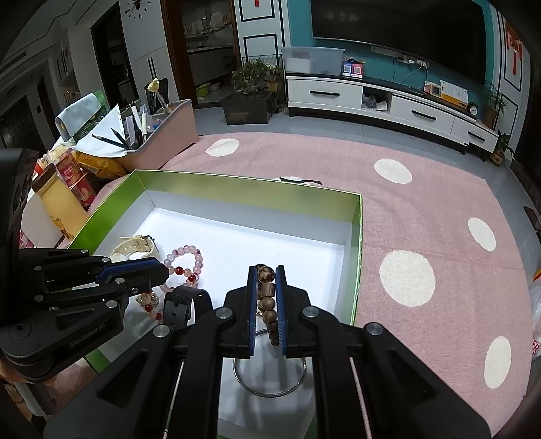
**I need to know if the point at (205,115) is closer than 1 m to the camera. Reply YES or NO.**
NO

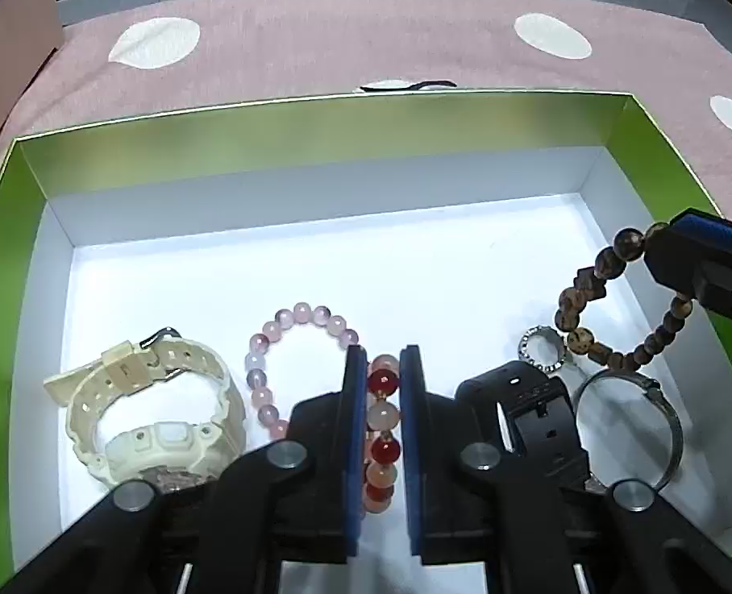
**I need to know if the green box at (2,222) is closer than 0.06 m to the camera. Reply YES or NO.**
NO

